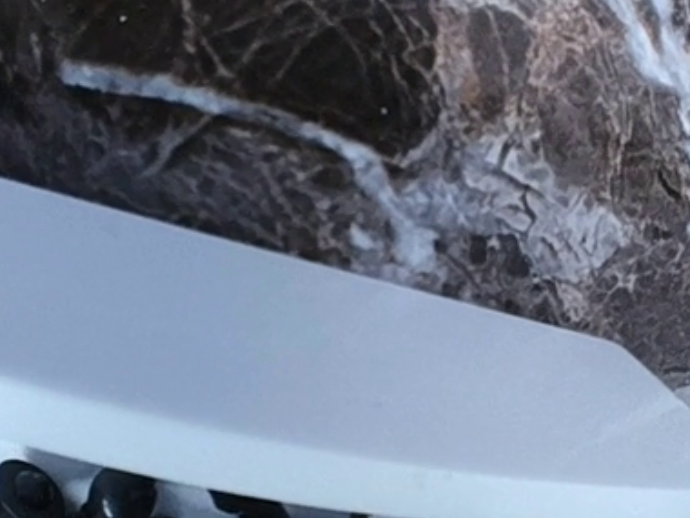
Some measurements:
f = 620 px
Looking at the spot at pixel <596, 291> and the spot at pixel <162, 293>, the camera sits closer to the spot at pixel <162, 293>.
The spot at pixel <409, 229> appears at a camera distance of 8.4 centimeters.
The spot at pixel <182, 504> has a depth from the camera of 8.9 centimeters.
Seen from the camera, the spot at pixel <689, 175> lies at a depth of 9.0 centimeters.
